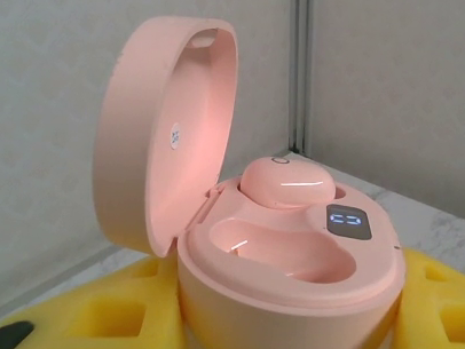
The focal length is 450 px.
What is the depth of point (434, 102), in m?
0.800
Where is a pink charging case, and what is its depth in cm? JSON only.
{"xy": [286, 247], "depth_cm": 8.0}
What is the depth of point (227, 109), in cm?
10.8
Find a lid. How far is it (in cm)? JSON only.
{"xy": [175, 150], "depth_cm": 9.0}
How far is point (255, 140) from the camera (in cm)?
92.9
